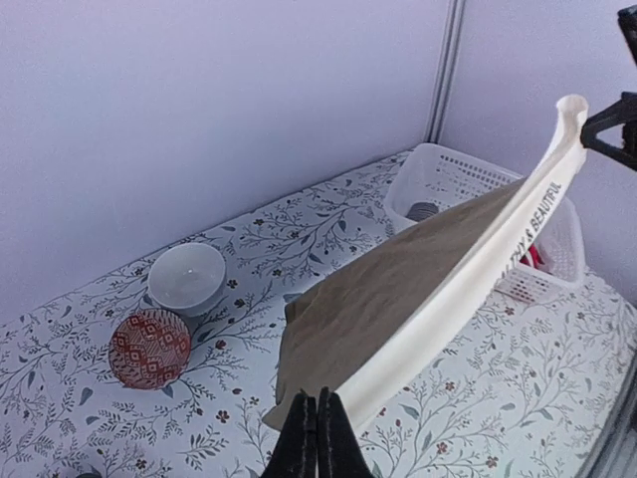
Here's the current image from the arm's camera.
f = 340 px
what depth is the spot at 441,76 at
0.739 metres
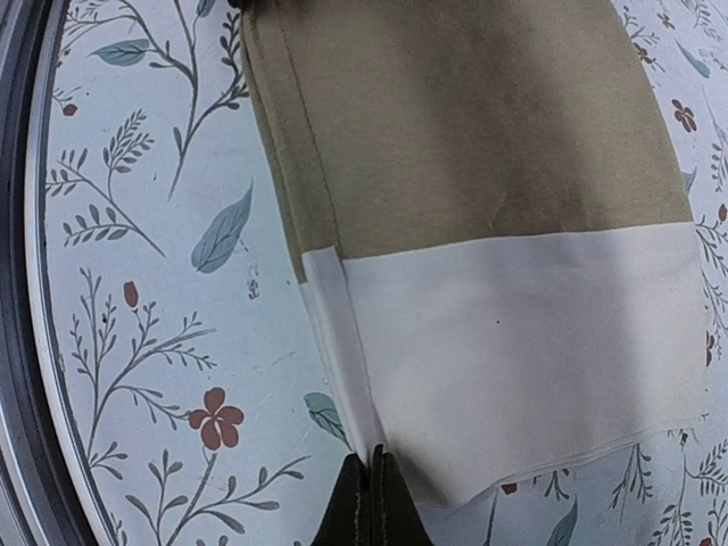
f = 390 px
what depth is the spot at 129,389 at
0.106 metres
